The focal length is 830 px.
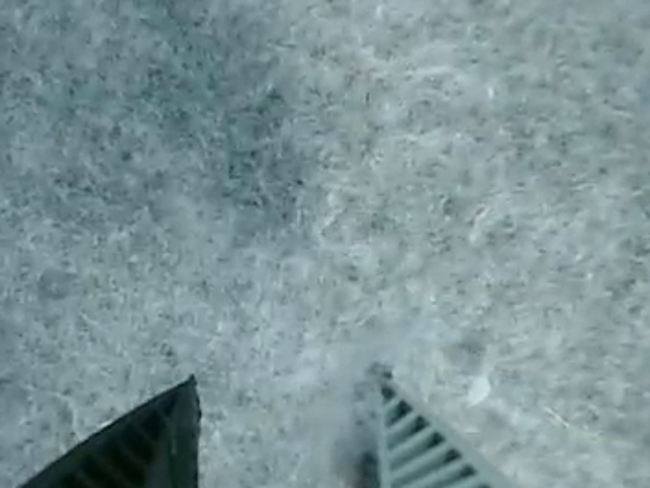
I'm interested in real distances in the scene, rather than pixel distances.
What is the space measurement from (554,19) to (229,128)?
6.3cm

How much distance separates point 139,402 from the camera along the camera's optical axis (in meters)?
0.163

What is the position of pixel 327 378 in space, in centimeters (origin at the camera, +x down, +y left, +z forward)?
(2.6, -0.1, 16.3)

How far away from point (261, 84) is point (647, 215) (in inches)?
2.97

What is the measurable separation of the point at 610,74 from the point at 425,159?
0.118 feet

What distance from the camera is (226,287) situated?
162mm

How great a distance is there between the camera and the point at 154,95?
0.530 feet

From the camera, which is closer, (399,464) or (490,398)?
(399,464)

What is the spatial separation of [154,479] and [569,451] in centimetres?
8.7

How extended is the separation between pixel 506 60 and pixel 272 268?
0.191 feet

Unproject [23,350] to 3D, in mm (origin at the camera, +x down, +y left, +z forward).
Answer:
(21, 61, 162)

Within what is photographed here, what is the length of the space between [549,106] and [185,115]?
6.8 cm

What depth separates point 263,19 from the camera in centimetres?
16.2

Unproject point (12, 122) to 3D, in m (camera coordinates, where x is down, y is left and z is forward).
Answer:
(-0.024, 0.062, 0.161)

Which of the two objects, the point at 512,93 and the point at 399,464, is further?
the point at 512,93

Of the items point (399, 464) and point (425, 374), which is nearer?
point (399, 464)

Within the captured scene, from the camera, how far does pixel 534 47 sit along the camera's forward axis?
16.2cm

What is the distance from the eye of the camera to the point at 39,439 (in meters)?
0.163

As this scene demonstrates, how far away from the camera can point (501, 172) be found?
163 mm

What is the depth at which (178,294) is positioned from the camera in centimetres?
16.2

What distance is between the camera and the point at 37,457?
0.163m
